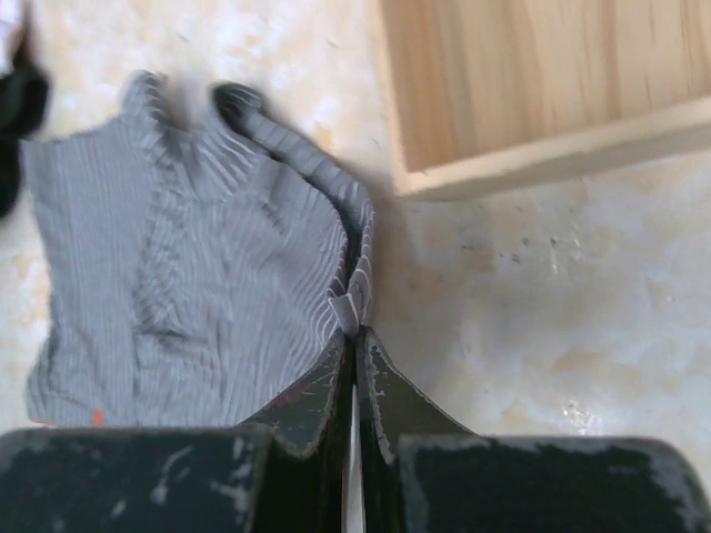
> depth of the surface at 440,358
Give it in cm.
20.5
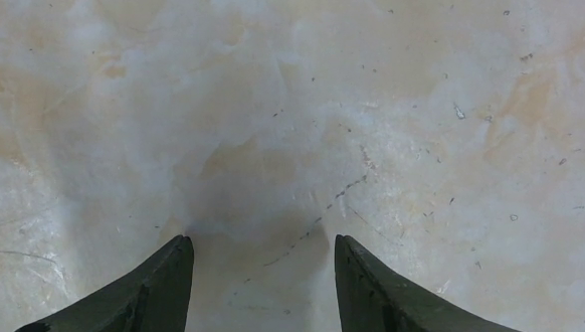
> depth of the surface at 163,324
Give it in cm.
10.3
